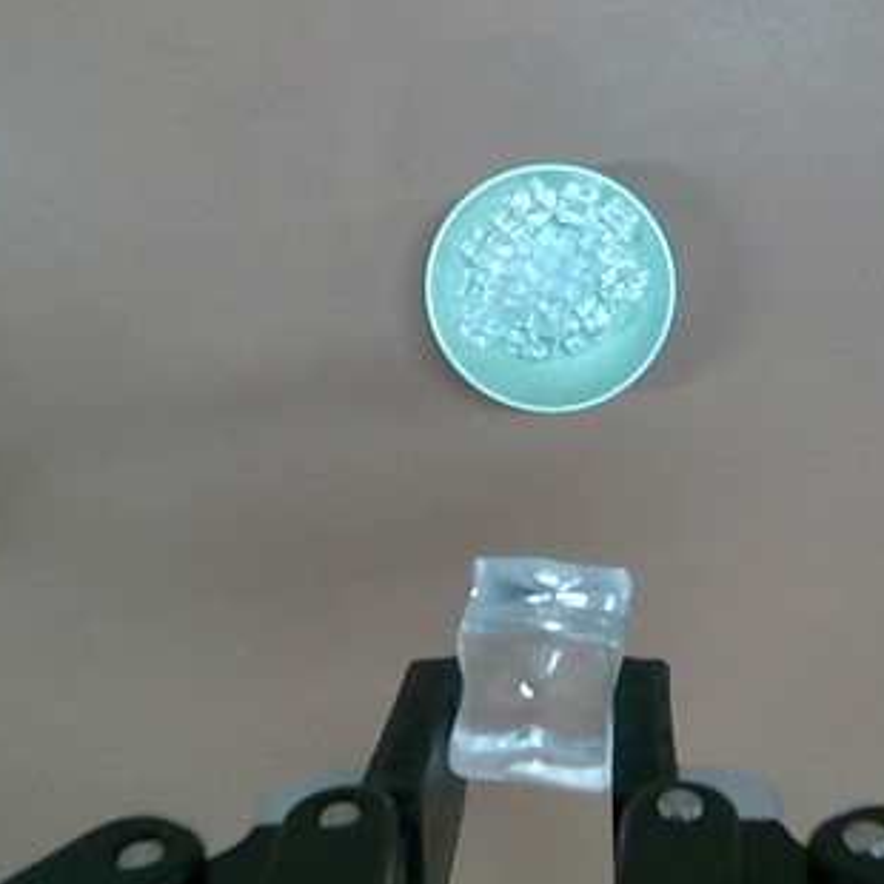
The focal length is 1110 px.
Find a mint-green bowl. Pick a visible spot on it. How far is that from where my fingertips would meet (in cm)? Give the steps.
Where the fingertips would meet: at (535, 720), depth ≈ 16.4 cm
Mint-green bowl: at (566, 383), depth ≈ 62.2 cm
Forward = object depth - fingertip depth = 62.2 - 16.4 = 45.8 cm
Right of the fingertips ≈ -1.3 cm
Down from the fingertips ≈ -2.3 cm
Straight-line distance = sqrt(forward^2 + right^2 + down^2) = sqrt(45.8^2 + (-1.3)^2 + (-2.3)^2) = 45.9 cm
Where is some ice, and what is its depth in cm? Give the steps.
Position in the image: (540, 643)
Opposite edges: (526, 778), (550, 560)
Apparent size = sqrt((550 - 526)^2 + (778 - 560)^2) = 219 px
Actual size ≈ 3.1 cm
Depth = focal length * actual size / apparent size = 1110 * 3.1 / 219 = 15.7 cm
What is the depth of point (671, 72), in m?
0.625
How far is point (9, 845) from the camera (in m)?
0.694
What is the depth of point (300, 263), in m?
0.641
